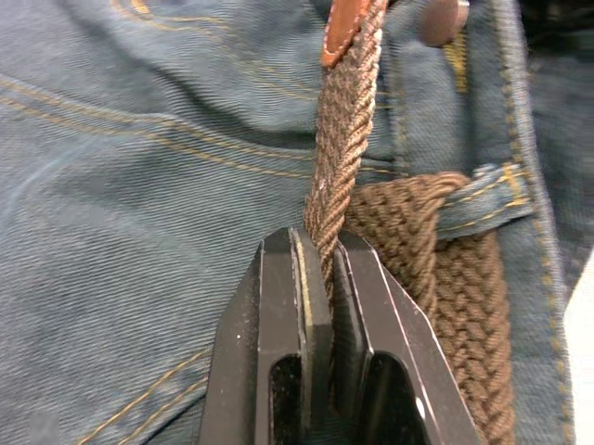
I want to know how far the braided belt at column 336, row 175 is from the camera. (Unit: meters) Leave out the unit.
0.079
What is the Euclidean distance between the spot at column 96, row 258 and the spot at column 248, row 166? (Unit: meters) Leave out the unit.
0.052
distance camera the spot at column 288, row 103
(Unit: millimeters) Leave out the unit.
126
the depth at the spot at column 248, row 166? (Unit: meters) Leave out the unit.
0.118
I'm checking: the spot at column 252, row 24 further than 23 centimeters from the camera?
no
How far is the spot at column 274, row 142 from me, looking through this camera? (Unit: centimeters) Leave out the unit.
12.2
